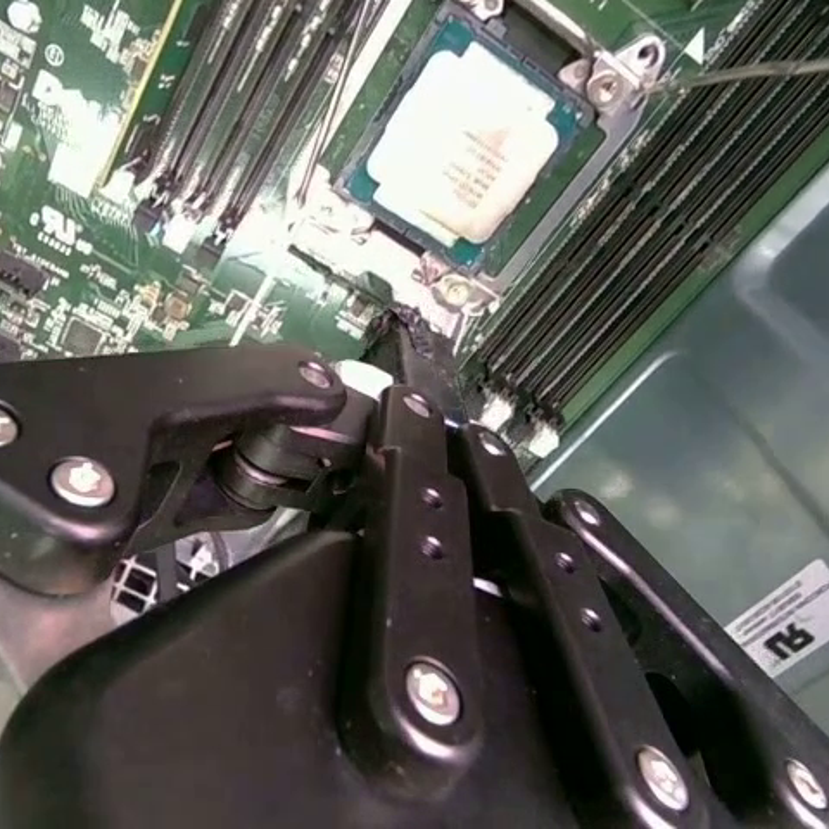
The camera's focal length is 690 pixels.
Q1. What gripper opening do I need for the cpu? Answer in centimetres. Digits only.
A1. 4.4

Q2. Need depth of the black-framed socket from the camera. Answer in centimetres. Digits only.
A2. 20.4

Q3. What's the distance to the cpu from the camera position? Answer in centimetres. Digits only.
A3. 19.2

